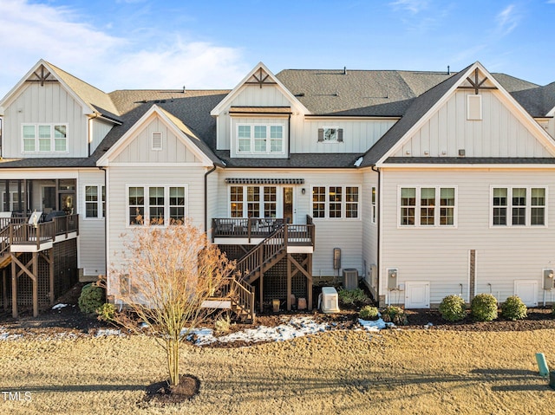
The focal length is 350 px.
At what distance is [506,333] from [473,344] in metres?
1.77

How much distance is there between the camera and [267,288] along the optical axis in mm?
15922

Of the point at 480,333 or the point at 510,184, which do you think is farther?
the point at 510,184

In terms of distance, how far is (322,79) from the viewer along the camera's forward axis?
20328 millimetres

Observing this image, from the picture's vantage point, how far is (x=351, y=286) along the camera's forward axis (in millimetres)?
15773

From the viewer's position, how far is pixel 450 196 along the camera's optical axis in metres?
14.2

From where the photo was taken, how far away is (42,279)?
15.5 meters

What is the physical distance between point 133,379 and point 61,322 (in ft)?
20.3

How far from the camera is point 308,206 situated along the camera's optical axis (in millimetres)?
16828

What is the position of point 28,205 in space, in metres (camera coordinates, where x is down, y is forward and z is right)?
(-0.09, 17.61, -12.71)

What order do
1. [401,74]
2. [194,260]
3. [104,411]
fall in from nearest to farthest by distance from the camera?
1. [104,411]
2. [194,260]
3. [401,74]

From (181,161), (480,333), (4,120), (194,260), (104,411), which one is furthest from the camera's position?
(4,120)

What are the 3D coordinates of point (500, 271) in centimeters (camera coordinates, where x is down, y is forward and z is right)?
(264, 1422, 919)

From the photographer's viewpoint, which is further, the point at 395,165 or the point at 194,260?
the point at 395,165

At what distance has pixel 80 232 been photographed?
16.6 m

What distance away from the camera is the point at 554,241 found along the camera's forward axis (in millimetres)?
14250

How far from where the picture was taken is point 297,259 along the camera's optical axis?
16.0 meters

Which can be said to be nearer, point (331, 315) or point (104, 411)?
point (104, 411)

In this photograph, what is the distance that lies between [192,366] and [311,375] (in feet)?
11.0

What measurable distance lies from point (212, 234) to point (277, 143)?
18.7ft

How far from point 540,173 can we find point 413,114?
5659mm

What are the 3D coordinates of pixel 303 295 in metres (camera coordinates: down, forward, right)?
(4.05, 15.96, 1.22)

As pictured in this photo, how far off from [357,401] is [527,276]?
10.6m
